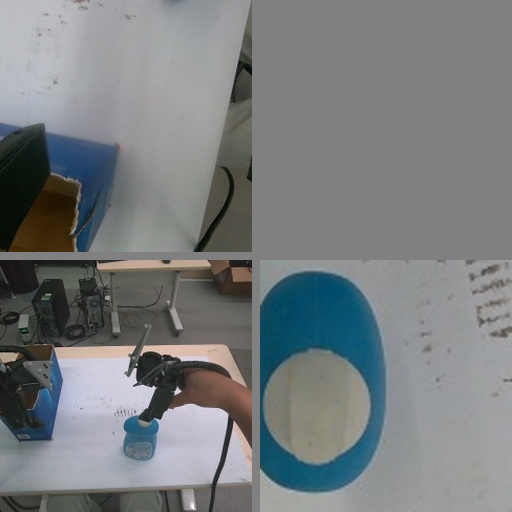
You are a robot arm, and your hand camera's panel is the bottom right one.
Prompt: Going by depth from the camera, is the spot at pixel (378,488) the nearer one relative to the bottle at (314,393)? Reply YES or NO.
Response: NO

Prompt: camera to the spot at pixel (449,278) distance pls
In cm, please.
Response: 34.5

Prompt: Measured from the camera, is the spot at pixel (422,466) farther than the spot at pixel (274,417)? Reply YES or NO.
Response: YES

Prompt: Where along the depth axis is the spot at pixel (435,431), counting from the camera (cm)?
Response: 34.8

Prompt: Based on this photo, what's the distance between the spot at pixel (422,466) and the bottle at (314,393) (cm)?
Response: 22.0

